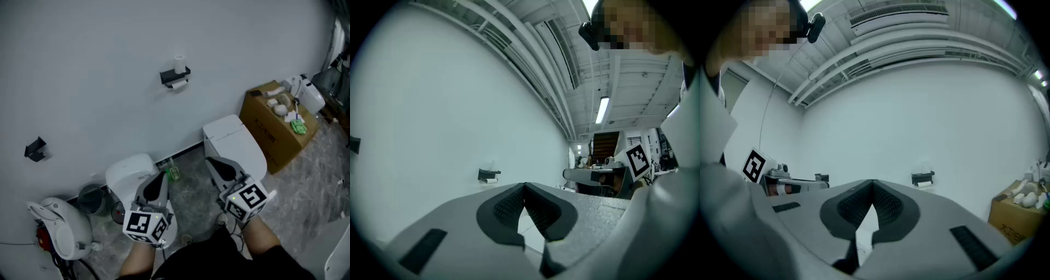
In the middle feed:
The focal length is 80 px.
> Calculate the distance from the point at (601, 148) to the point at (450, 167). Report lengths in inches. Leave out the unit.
224
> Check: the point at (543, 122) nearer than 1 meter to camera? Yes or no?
no
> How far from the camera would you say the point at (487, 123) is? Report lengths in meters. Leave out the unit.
0.78
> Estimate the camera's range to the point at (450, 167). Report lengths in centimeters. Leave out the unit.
47
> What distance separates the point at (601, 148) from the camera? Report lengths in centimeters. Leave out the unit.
356
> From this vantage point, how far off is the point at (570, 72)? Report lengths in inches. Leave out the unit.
45
